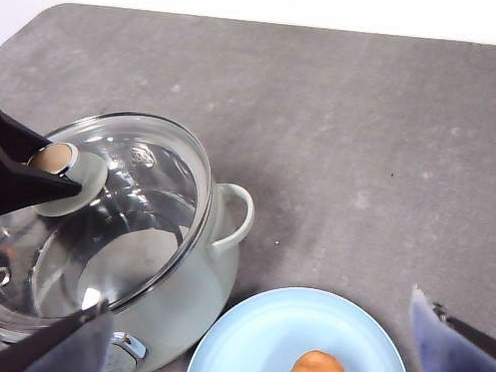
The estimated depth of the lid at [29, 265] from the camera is 46.4 centimetres.
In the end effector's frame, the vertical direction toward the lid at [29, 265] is down.
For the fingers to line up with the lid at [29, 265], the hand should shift 24.0 centimetres to the left.
